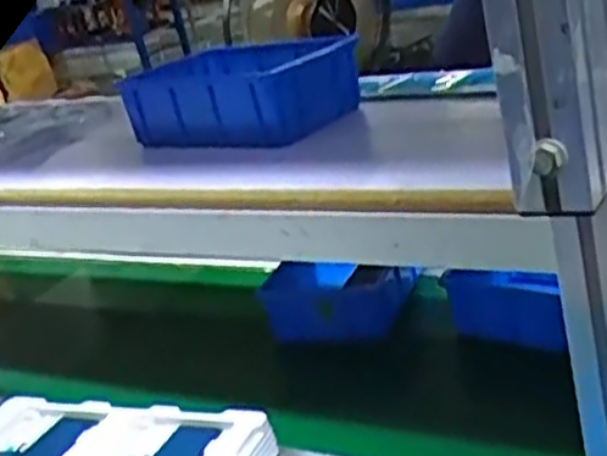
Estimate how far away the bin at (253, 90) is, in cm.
79.8
